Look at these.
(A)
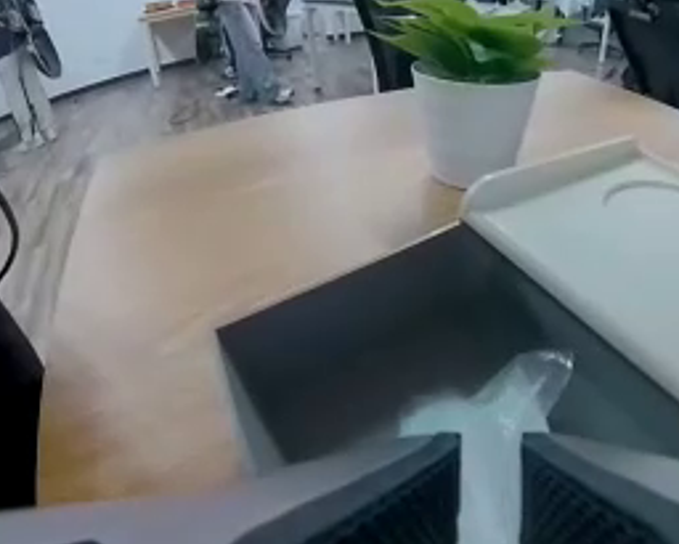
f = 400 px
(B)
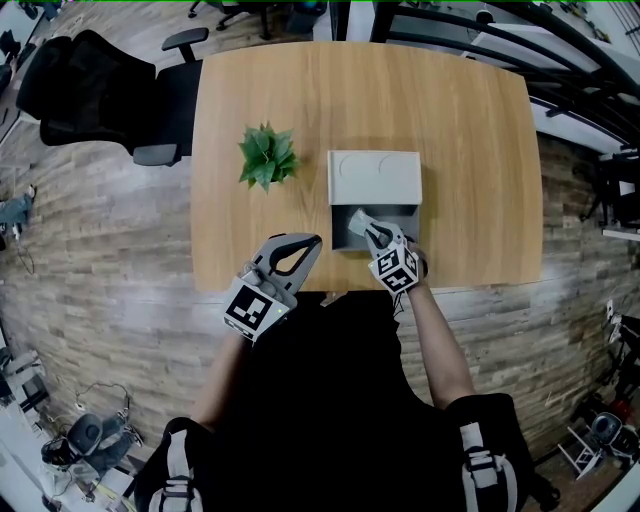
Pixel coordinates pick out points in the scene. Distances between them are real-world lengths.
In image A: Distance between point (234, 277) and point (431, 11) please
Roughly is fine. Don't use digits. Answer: twenty-three centimetres
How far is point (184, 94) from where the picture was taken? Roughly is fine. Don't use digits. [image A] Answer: three hundred eighty-four centimetres
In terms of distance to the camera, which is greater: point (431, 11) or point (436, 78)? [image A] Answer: point (436, 78)
